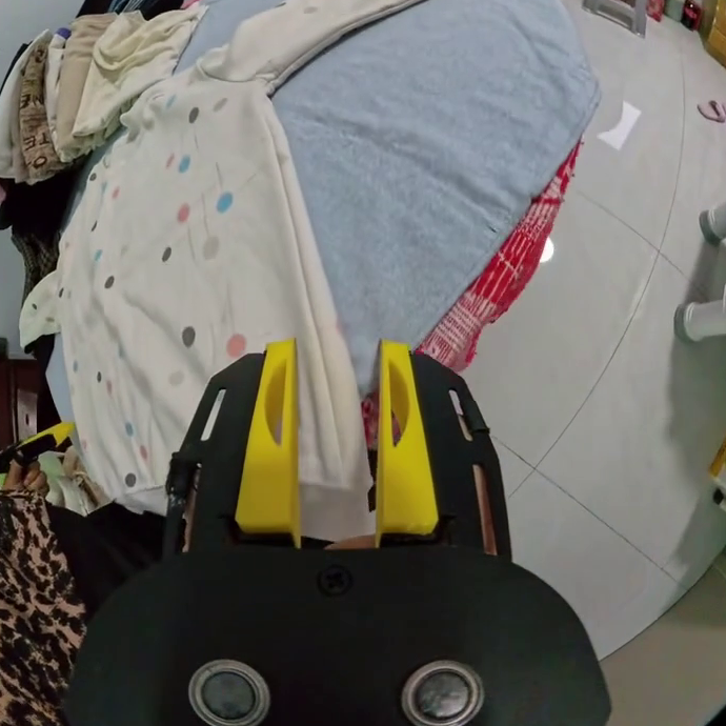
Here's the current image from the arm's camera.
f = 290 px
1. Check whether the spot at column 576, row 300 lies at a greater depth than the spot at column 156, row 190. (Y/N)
Y.
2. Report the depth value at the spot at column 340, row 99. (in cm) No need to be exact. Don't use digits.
Twenty centimetres.
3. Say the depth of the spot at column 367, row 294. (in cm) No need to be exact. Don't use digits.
Twenty-one centimetres.
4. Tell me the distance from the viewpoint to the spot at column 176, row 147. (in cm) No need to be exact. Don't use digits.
Twenty-seven centimetres.
